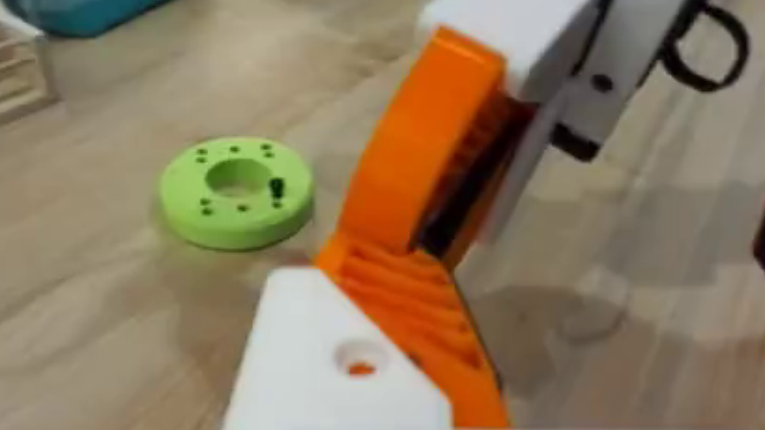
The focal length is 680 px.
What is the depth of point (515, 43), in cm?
16.5
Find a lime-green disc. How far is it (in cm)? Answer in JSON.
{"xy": [236, 186], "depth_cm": 42.3}
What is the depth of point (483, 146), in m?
0.19
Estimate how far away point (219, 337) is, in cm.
33.9
